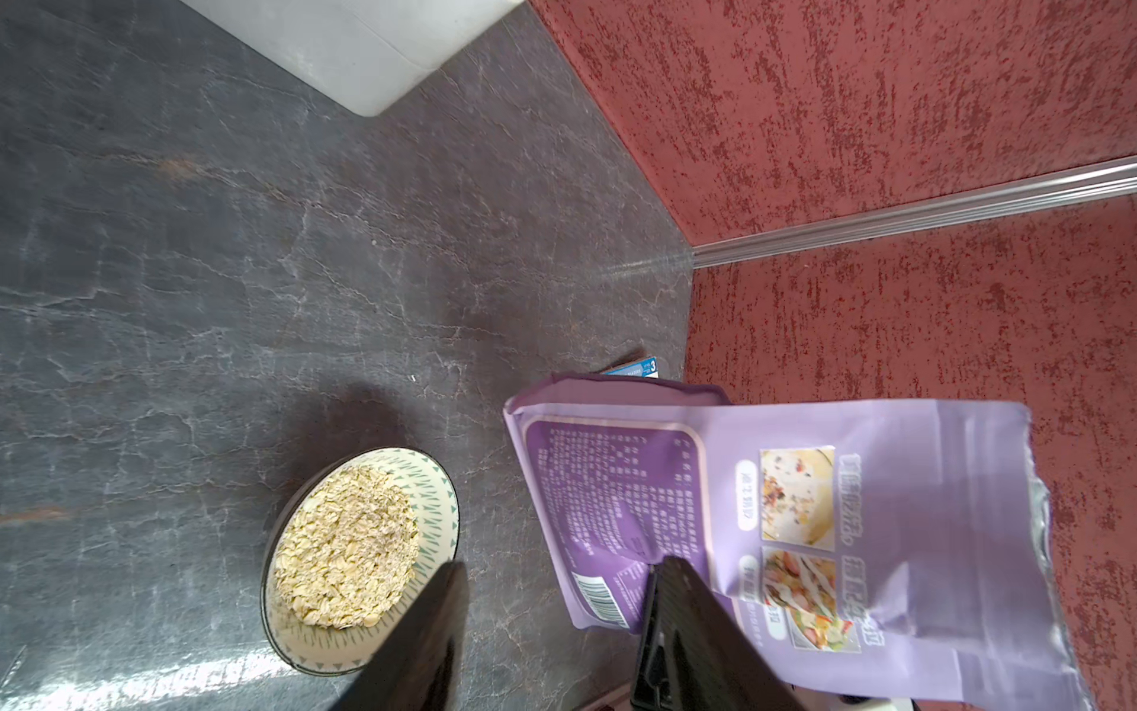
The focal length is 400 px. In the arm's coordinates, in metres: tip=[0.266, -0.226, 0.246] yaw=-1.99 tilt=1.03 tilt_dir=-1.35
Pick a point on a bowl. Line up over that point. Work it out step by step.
Bowl: pixel (440, 492)
Spot straight below the gripper: (244, 464)
Error right in the picture ~ 0.098 m
Error up in the picture ~ -0.028 m
Picture right, in the arm's axes = (cos(yaw), sin(yaw)) = (cos(-1.99), sin(-1.99)) = (-0.407, -0.913)
Picture up, in the arm's axes = (-sin(yaw), cos(yaw)) = (0.913, -0.407)
Move = error right * picture right + error up * picture up = 0.098 * (-0.407, -0.913) + (-0.028) * (0.913, -0.407) = (-0.065, -0.078) m
New position = tip + move = (0.266, -0.226) + (-0.065, -0.078) = (0.201, -0.304) m
Distance to move = sqrt((-0.065)**2 + (-0.078)**2) = 0.102 m
Lined up already (within 0.02 m)? 0.102 >= 0.02, so no
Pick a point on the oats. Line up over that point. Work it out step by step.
Oats: pixel (343, 547)
Spot straight below the gripper: (244, 464)
Error right in the picture ~ 0.035 m
Error up in the picture ~ -0.045 m
Picture right, in the arm's axes = (cos(yaw), sin(yaw)) = (cos(-1.99), sin(-1.99)) = (-0.407, -0.913)
Picture up, in the arm's axes = (-sin(yaw), cos(yaw)) = (0.913, -0.407)
Move = error right * picture right + error up * picture up = 0.035 * (-0.407, -0.913) + (-0.045) * (0.913, -0.407) = (-0.055, -0.014) m
New position = tip + move = (0.266, -0.226) + (-0.055, -0.014) = (0.211, -0.240) m
Distance to move = sqrt((-0.055)**2 + (-0.014)**2) = 0.057 m
Lined up already (within 0.02 m)? 0.057 >= 0.02, so no
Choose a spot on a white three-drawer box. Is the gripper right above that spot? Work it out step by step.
White three-drawer box: pixel (343, 42)
Spot straight below the gripper: (244, 464)
Error right in the picture ~ 0.022 m
Error up in the picture ~ 0.230 m
Picture right, in the arm's axes = (cos(yaw), sin(yaw)) = (cos(-1.99), sin(-1.99)) = (-0.407, -0.913)
Picture up, in the arm's axes = (-sin(yaw), cos(yaw)) = (0.913, -0.407)
Move = error right * picture right + error up * picture up = 0.022 * (-0.407, -0.913) + 0.230 * (0.913, -0.407) = (0.201, -0.114) m
New position = tip + move = (0.266, -0.226) + (0.201, -0.114) = (0.467, -0.340) m
Distance to move = sqrt(0.201**2 + (-0.114)**2) = 0.231 m
Lined up (within 0.02 m)? 0.231 >= 0.02, so no
